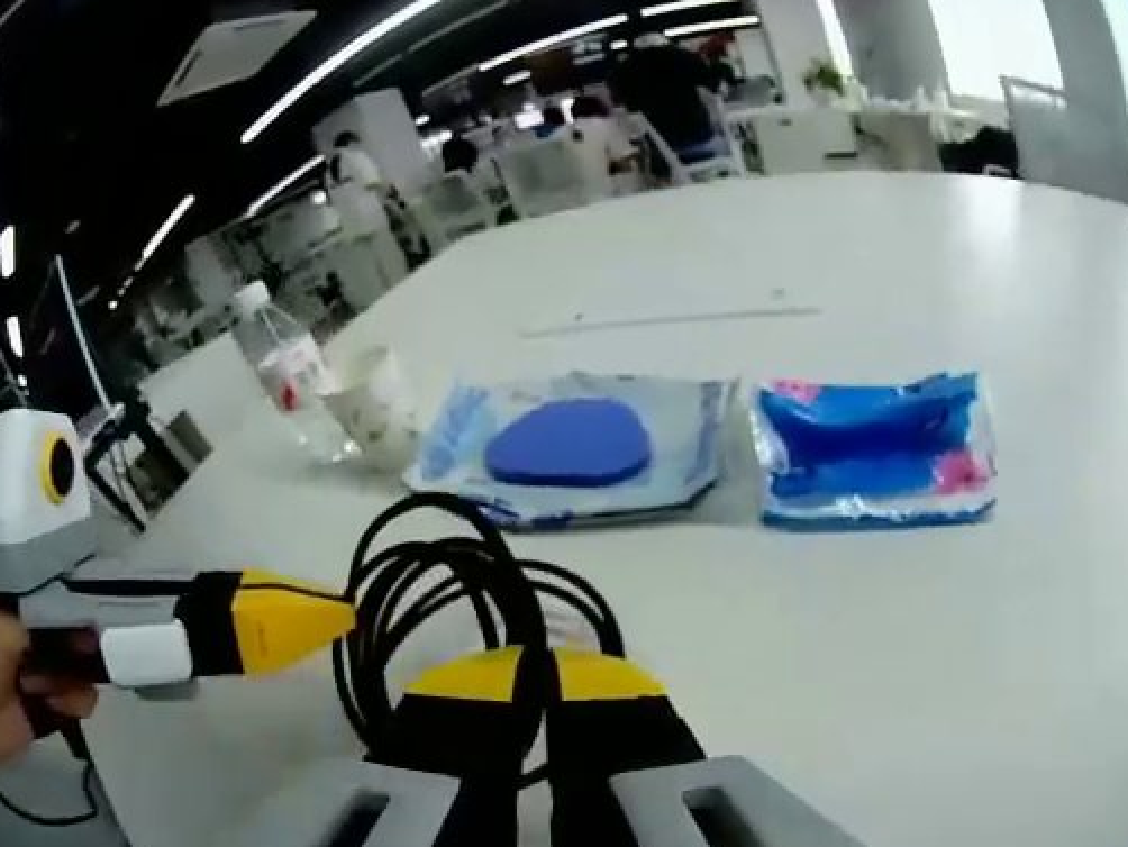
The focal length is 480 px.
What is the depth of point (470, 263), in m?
0.837
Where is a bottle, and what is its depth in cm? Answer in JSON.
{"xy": [277, 342], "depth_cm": 35.1}
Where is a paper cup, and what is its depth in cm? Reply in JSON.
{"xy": [367, 396], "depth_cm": 32.4}
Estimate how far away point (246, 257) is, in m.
4.655
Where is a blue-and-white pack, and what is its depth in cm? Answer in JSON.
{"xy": [681, 414], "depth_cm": 27.6}
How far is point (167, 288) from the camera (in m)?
4.180
